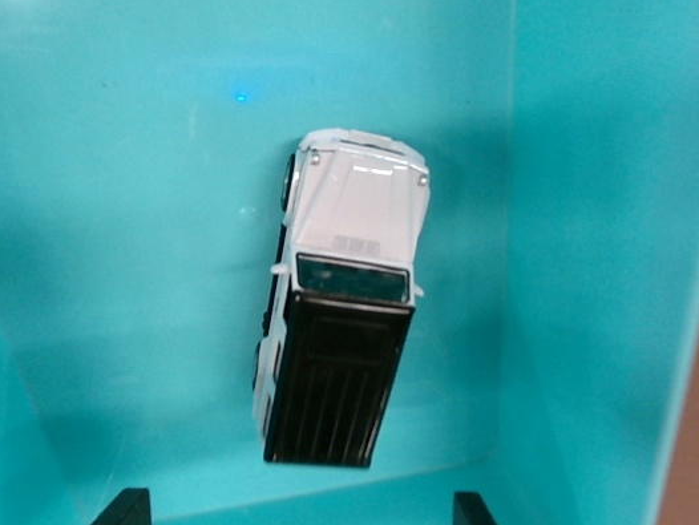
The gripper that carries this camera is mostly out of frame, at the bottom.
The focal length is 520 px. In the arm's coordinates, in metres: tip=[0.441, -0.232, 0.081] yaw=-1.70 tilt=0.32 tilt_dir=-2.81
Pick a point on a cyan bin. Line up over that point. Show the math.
Cyan bin: at (603, 261)
Spot straight below the gripper: (299, 450)
Gap right in the image ≈ 0.100 m
Gap up in the image ≈ 0.070 m
Image right, in the arm's axes = (cos(yaw), sin(yaw)) = (cos(-1.70), sin(-1.70)) = (-0.129, -0.992)
Image up, in the arm's axes = (-sin(yaw), cos(yaw)) = (0.992, -0.129)
Move = gap right · image right + gap up · image up = 0.100 · (-0.129, -0.992) + 0.070 · (0.992, -0.129) = (0.057, -0.108) m
Target = tip + move = (0.441, -0.232) + (0.057, -0.108) = (0.498, -0.340) m
Length of the move = √(0.057² + (-0.108)²) = 0.122 m
Lined up to begin with (within 0.02 m)? 0.122 ≥ 0.02, so no
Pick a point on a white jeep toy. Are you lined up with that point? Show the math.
White jeep toy: at (340, 298)
Spot straight below the gripper: (299, 450)
Gap right in the image ≈ 0.015 m
Gap up in the image ≈ 0.059 m
Image right, in the arm's axes = (cos(yaw), sin(yaw)) = (cos(-1.70), sin(-1.70)) = (-0.129, -0.992)
Image up, in the arm's axes = (-sin(yaw), cos(yaw)) = (0.992, -0.129)
Move = gap right · image right + gap up · image up = 0.015 · (-0.129, -0.992) + 0.059 · (0.992, -0.129) = (0.057, -0.022) m
Target = tip + move = (0.441, -0.232) + (0.057, -0.022) = (0.498, -0.254) m
Length of the move = √(0.057² + (-0.022)²) = 0.061 m
Lined up (within 0.02 m)? 0.061 ≥ 0.02, so no
